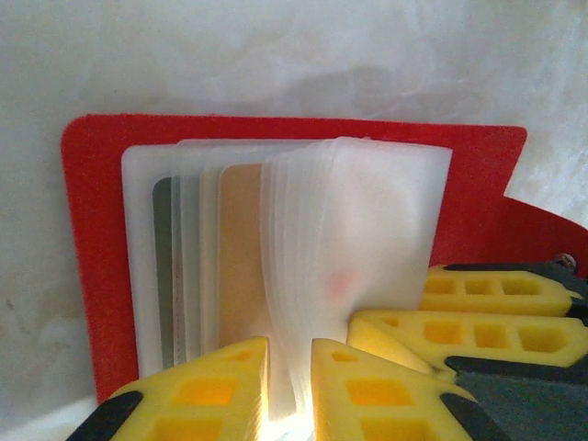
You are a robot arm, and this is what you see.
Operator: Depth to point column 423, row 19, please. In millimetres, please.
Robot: 116 millimetres.
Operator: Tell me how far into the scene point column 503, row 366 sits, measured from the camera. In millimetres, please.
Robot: 85 millimetres.
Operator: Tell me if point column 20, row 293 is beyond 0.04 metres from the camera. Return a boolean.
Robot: True
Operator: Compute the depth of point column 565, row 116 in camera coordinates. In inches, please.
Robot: 8.2 inches.
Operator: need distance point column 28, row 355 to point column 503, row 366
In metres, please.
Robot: 0.107 metres.
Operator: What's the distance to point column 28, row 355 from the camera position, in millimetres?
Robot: 76 millimetres.
